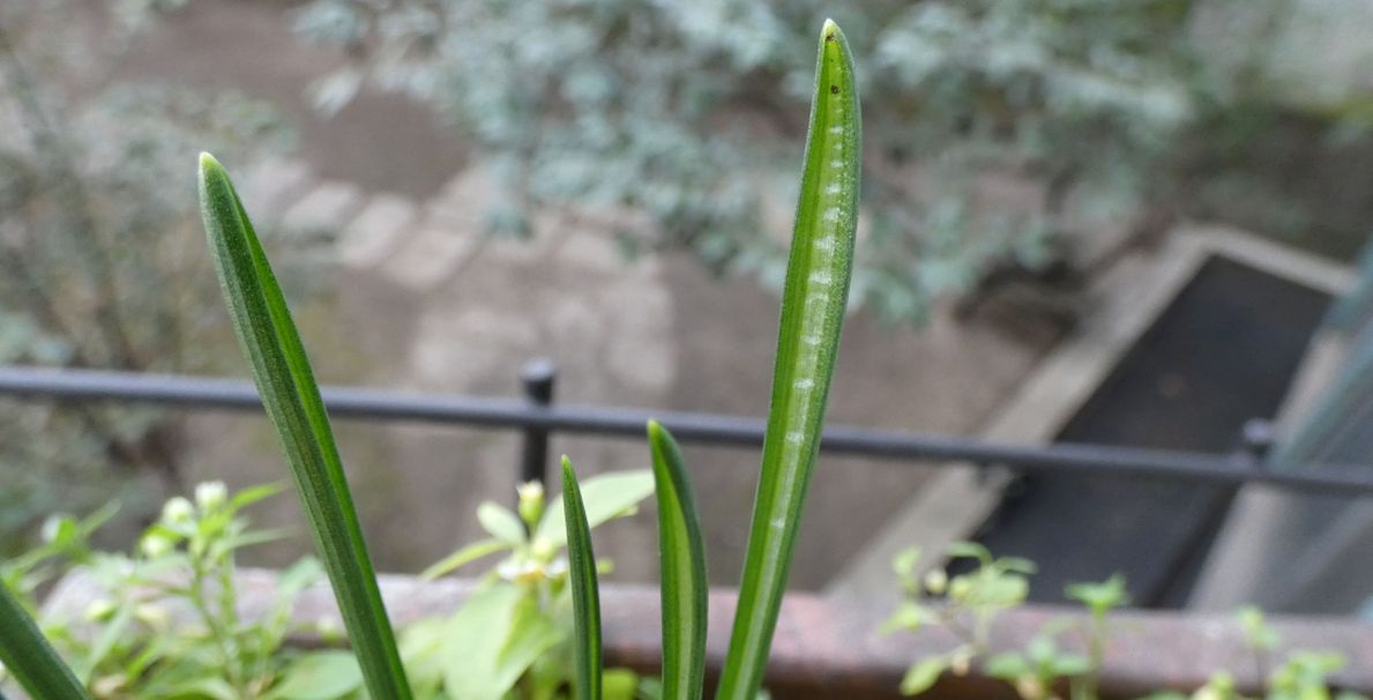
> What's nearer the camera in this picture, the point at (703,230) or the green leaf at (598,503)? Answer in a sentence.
Pretty sure it's the green leaf at (598,503).
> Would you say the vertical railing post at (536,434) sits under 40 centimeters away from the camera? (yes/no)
no
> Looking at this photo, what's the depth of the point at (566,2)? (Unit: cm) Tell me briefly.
Roughly 80.8 centimeters from the viewpoint.
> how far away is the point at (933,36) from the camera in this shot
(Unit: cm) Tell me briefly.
Estimated at 79.5 centimeters.
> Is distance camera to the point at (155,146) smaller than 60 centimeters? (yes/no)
no
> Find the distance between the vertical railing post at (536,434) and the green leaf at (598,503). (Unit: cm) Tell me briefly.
Straight line: 15.4 centimeters.
